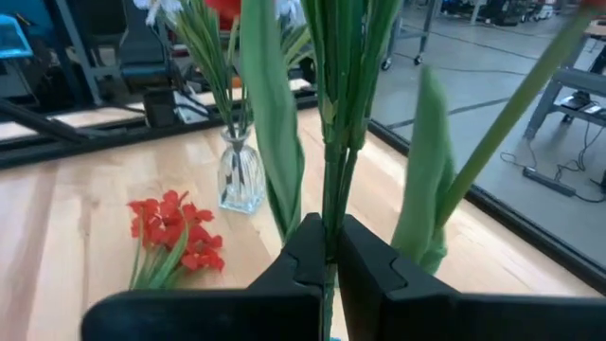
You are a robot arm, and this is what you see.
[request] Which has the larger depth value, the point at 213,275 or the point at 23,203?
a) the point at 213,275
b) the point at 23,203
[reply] b
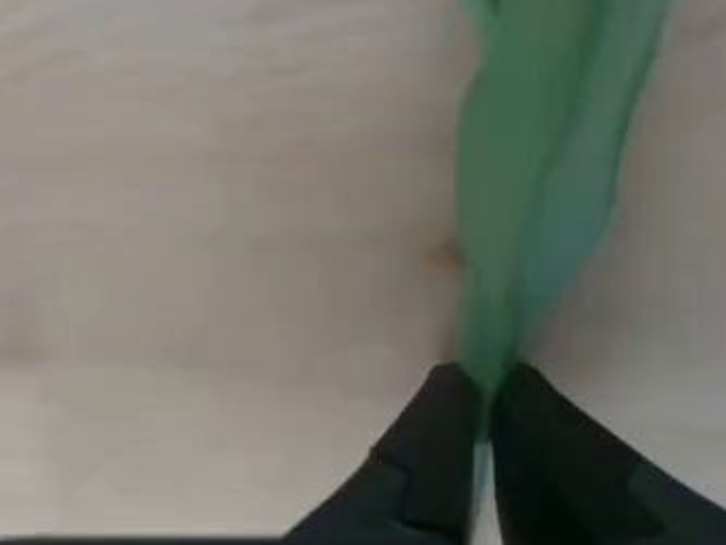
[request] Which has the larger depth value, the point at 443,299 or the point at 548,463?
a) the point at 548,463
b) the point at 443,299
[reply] b
